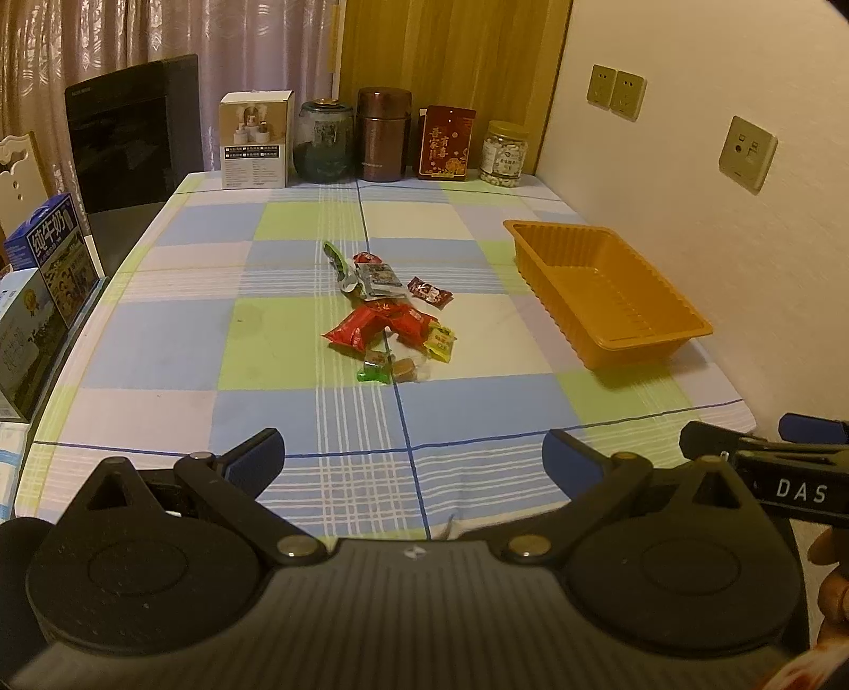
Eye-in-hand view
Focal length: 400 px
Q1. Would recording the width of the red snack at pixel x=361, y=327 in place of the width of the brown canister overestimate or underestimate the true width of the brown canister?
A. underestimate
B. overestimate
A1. A. underestimate

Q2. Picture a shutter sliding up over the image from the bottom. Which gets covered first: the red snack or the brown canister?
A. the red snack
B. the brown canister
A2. A. the red snack

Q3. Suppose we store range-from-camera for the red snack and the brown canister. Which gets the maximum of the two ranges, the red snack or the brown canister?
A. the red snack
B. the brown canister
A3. B. the brown canister

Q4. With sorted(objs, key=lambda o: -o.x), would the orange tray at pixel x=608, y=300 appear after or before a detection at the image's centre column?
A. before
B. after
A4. A. before

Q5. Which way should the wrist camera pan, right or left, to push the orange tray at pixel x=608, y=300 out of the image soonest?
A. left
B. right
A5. A. left

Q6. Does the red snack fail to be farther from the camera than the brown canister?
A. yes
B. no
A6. A. yes

